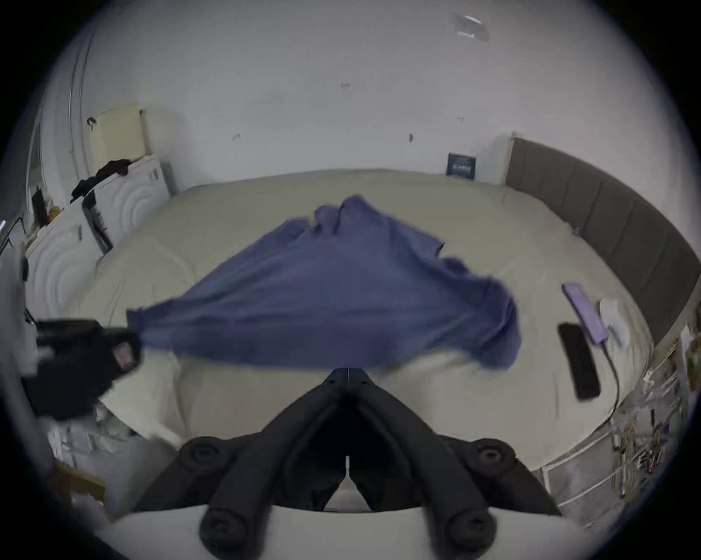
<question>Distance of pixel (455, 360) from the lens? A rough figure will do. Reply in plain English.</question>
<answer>It's roughly 22 centimetres from the lens.</answer>
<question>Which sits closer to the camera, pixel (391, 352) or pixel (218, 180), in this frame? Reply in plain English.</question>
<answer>Pixel (391, 352) sits closer.</answer>
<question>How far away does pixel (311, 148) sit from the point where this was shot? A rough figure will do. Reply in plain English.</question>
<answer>I'd estimate 96 centimetres.</answer>
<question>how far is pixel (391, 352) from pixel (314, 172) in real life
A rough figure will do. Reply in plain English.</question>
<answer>Close to 97 centimetres.</answer>
